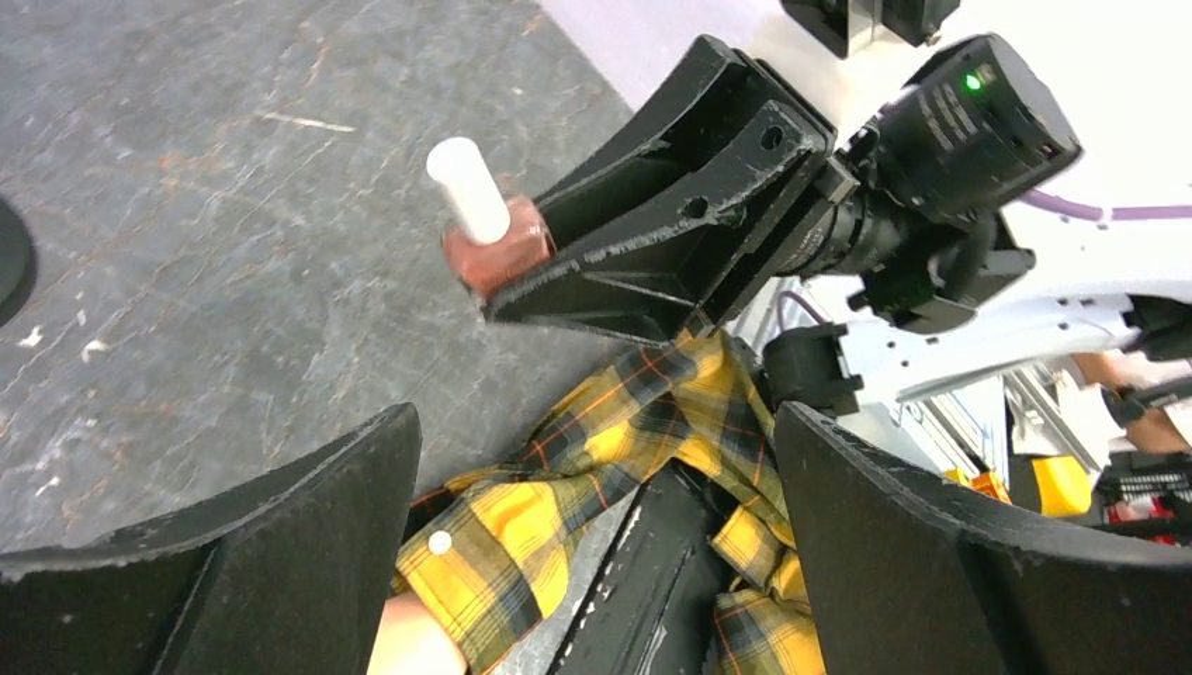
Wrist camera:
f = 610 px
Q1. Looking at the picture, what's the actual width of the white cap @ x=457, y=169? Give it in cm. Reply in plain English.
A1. 1.5 centimeters, roughly.

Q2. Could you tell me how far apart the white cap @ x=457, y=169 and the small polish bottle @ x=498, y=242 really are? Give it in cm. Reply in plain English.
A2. About 3.1 centimeters, straight-line.

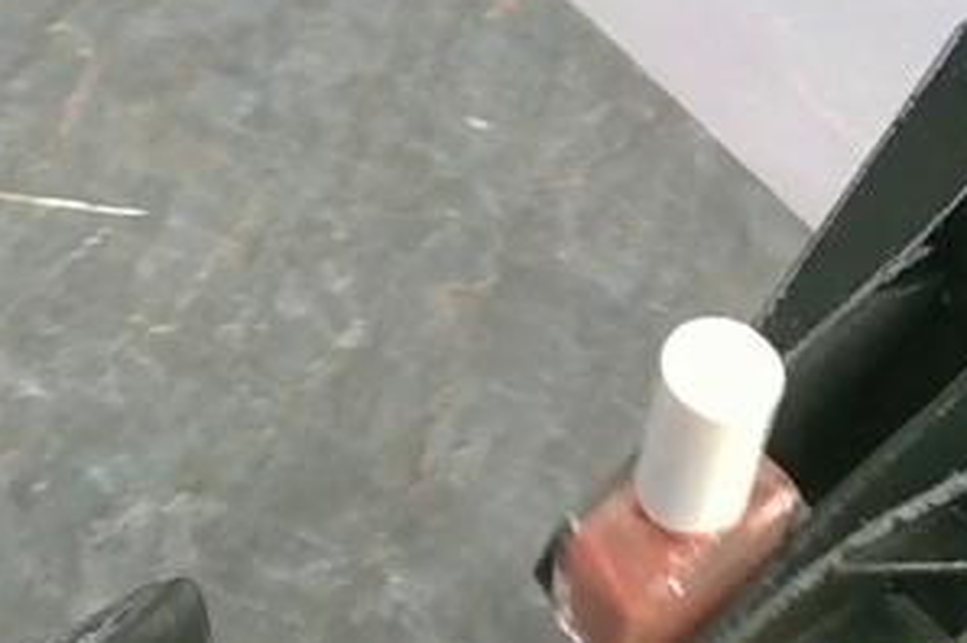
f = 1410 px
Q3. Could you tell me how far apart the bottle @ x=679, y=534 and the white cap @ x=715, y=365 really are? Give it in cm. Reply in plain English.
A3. About 3.1 centimeters, straight-line.

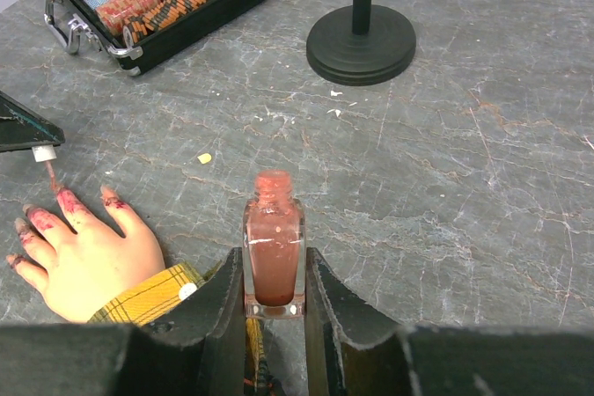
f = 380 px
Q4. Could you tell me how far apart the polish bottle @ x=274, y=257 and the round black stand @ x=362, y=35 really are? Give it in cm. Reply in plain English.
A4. About 32.8 centimeters, straight-line.

